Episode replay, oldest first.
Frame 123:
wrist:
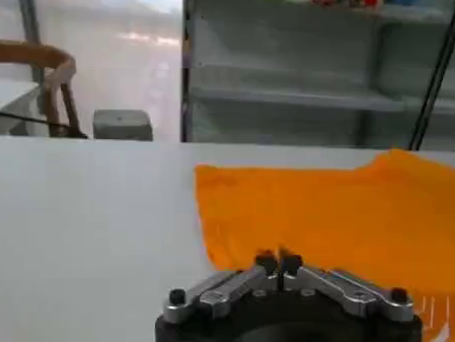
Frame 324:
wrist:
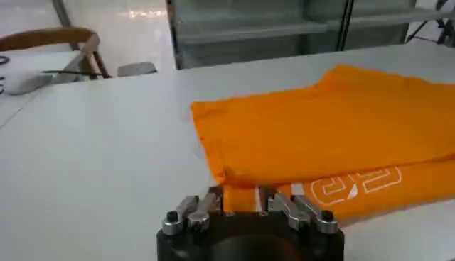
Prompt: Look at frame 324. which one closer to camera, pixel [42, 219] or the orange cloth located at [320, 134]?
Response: Should be pixel [42, 219].

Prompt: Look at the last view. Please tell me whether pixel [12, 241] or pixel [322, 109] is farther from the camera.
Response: Pixel [322, 109], I'd say.

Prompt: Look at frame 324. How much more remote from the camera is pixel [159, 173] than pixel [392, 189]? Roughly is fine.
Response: I'd say 6 centimeters.

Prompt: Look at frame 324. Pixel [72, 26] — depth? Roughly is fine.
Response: Its depth is about 161 centimeters.

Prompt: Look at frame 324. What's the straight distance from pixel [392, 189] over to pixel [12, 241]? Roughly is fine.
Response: The distance is about 41 centimeters.

